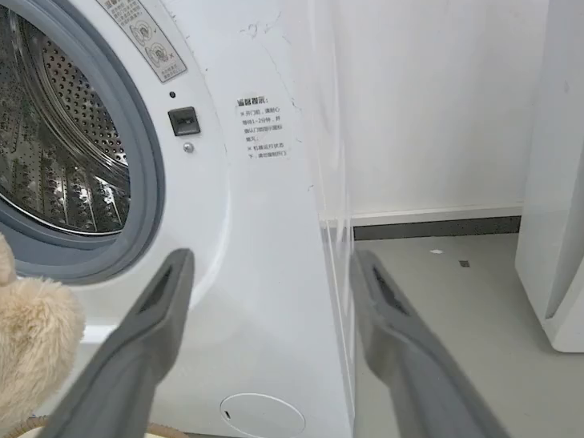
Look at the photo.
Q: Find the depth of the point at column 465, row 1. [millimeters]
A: Estimated at 663 millimeters.
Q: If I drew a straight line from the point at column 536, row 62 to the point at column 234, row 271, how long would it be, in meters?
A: Just about 0.649 meters.
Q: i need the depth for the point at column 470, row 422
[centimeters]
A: Approximately 6.5 centimeters.
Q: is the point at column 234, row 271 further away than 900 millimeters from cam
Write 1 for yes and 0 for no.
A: 0
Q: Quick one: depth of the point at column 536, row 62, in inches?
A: 27.4 inches.
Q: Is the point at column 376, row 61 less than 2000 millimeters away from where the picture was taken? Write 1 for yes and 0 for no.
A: 1
